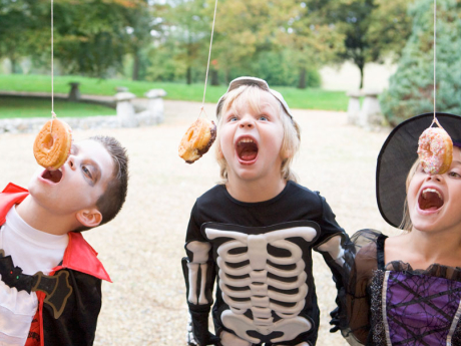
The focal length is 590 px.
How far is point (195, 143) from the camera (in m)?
2.164
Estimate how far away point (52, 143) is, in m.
1.923
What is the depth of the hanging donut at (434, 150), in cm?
183.0
